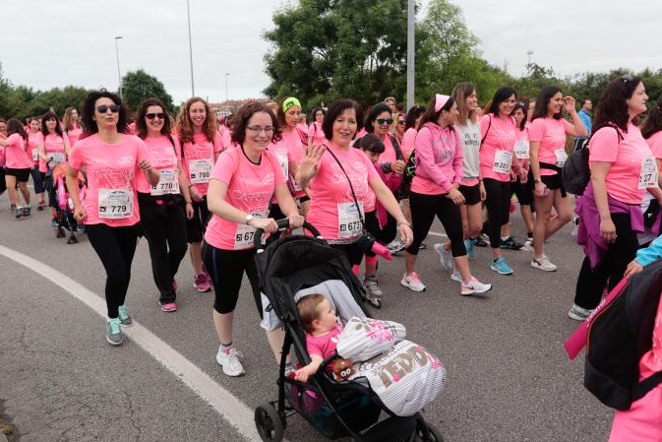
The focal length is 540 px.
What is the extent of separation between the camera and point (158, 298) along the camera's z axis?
555 centimetres

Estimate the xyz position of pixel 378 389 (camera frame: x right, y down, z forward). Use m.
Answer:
(0.21, 0.73, 2.32)

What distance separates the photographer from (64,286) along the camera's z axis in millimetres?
5963

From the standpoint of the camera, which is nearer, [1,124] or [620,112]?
[620,112]

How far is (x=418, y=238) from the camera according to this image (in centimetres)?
547

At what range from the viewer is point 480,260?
6.62m

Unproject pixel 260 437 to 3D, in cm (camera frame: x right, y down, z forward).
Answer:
(-40, 123, 304)

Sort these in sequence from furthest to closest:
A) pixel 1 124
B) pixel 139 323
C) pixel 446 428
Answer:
1. pixel 1 124
2. pixel 139 323
3. pixel 446 428

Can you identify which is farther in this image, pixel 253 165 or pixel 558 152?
pixel 558 152

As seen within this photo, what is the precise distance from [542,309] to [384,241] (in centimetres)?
176

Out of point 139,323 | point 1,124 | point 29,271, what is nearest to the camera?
point 139,323

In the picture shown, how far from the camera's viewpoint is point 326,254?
3.21 meters

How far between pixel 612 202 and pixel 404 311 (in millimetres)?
1969

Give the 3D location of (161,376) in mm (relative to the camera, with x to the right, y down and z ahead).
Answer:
(-1214, 1116, 3824)

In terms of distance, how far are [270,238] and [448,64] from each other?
34.0 m

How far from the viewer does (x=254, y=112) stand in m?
3.48

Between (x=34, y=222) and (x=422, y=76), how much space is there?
24939 mm

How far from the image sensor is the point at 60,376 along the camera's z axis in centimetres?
385

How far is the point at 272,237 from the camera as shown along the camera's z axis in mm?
3502

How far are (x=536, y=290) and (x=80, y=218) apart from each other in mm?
4316

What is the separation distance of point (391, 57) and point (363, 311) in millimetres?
28600

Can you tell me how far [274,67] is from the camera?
31.2 meters

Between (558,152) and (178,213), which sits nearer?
(178,213)
